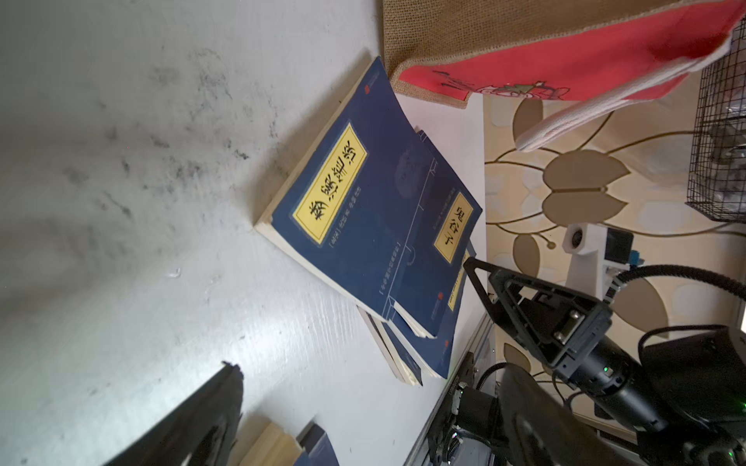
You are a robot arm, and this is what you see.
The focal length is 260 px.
[INFO] the book at [348, 214] distance from viewpoint: 0.204 metres.
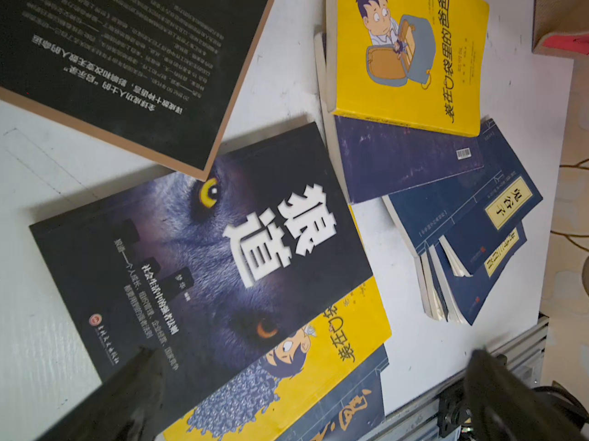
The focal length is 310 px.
[INFO] the dark book at [98, 21] distance from viewpoint: 0.180 metres.
